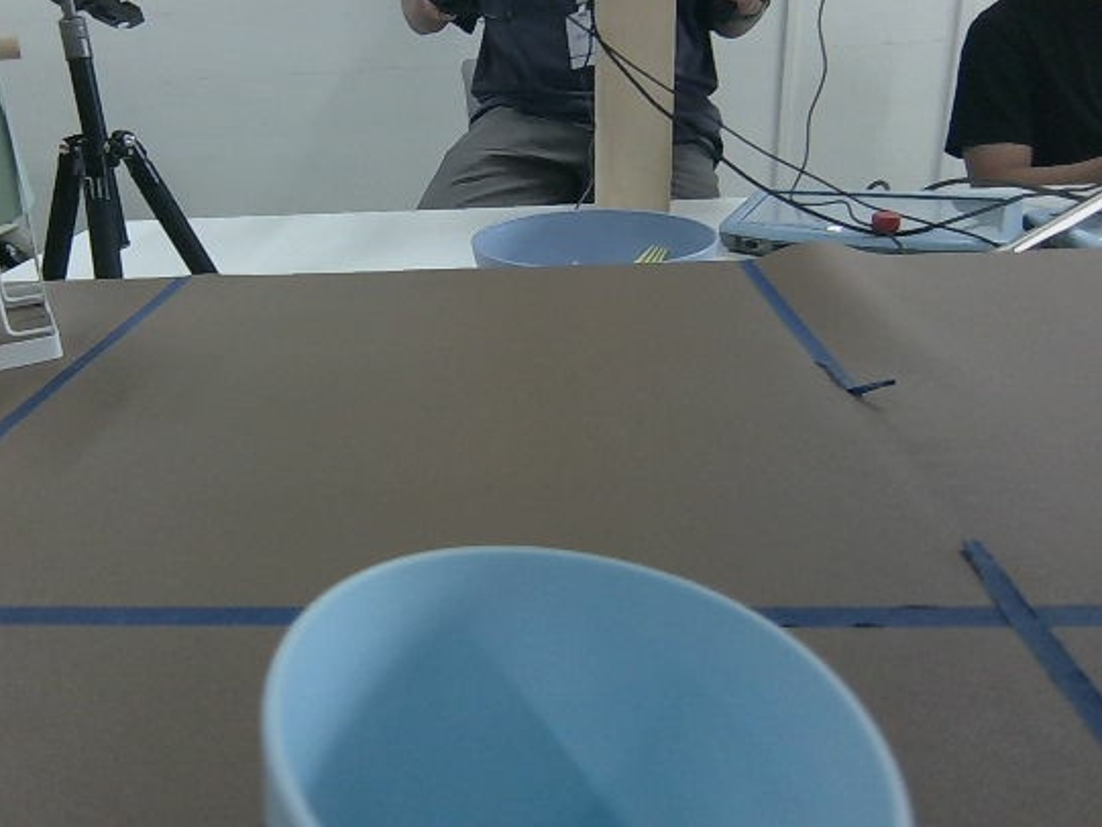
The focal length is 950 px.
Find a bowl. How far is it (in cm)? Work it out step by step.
Location: (577, 237)
Edge pixels: (473, 240), (715, 232)
Apparent size = √((715 - 473)² + (240 - 232)²) = 242 px
Real size ≈ 19.7 cm
Distance = focal length · real size / apparent size = 950 · 19.7 / 242 = 77.3 cm
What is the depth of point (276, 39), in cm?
242.3
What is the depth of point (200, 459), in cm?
41.5
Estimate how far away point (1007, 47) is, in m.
1.519
